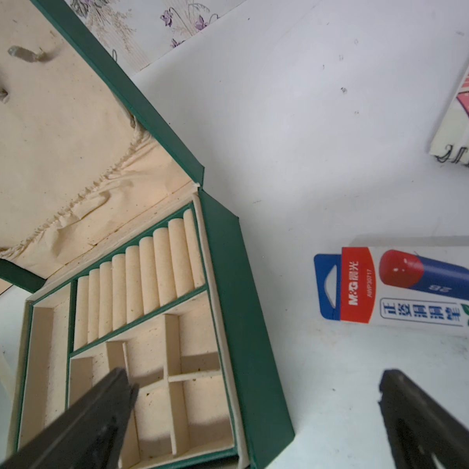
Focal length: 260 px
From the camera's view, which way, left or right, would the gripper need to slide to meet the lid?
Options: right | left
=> left
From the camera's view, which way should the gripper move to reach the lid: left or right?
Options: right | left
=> left
